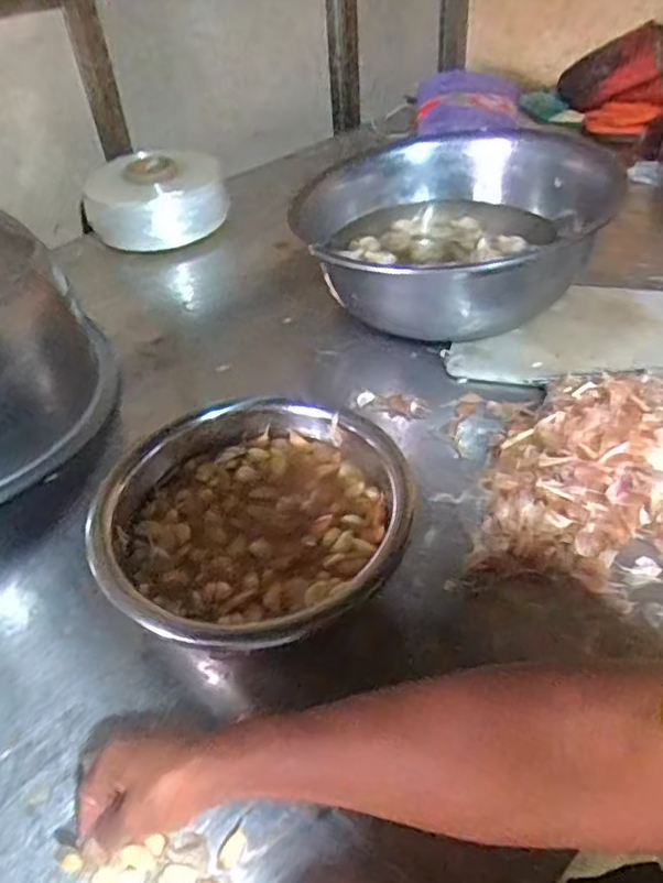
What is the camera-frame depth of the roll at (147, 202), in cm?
119.6
